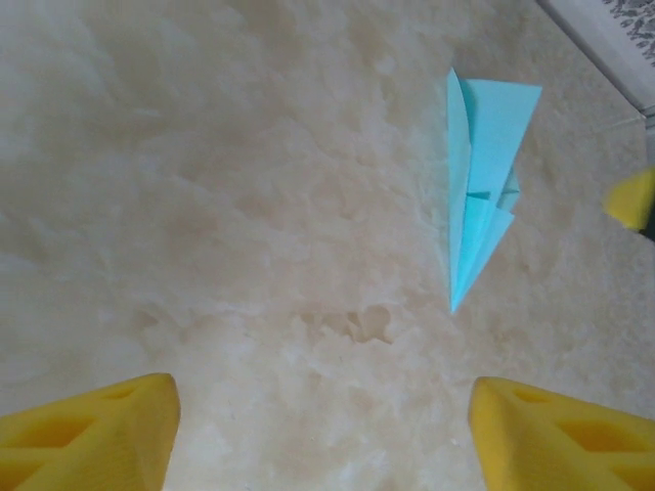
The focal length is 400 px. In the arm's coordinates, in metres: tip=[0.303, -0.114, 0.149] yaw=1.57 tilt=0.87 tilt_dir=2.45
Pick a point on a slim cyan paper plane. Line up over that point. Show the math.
Slim cyan paper plane: at (489, 112)
Where the gripper would land: (159, 355)
Error right in the image ≈ 0.245 m
Error up in the image ≈ 0.195 m
Image right, in the arm's axes = (cos(yaw), sin(yaw)) = (cos(1.57), sin(1.57)) = (0.001, 1.000)
Image up, in the arm's axes = (-sin(yaw), cos(yaw)) = (-1.000, 0.001)
Move = error right · image right + error up · image up = 0.245 · (0.001, 1.000) + 0.195 · (-1.000, 0.001) = (-0.195, 0.245) m
Target = tip + move = (0.303, -0.114) + (-0.195, 0.245) = (0.108, 0.131) m
Distance to move = √((-0.195)² + 0.245²) = 0.313 m
Lined up before moving (within 0.02 m)? 0.313 ≥ 0.02, so no
